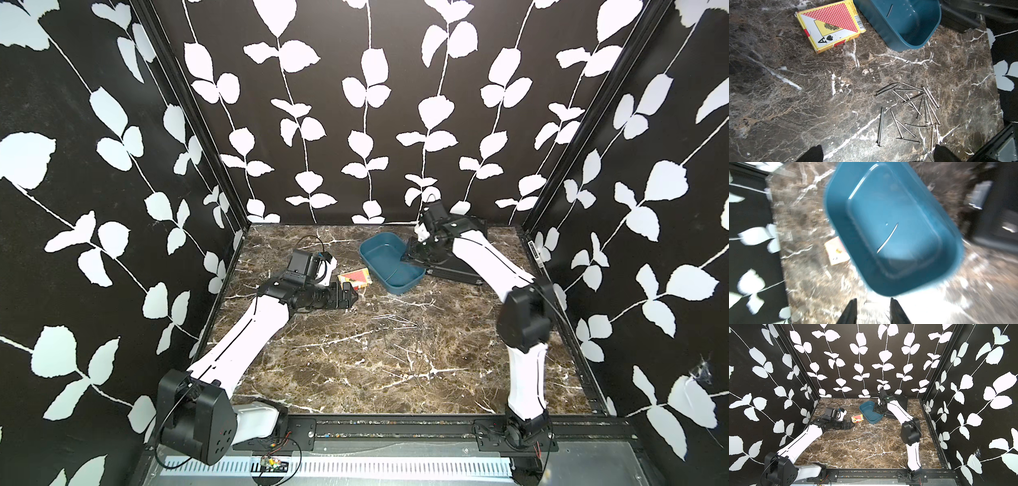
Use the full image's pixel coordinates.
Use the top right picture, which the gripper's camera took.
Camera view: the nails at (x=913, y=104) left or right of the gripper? right
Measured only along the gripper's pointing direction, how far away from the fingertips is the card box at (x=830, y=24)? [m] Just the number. 0.182
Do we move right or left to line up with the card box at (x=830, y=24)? left
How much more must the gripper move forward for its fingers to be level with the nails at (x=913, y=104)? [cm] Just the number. 19.7
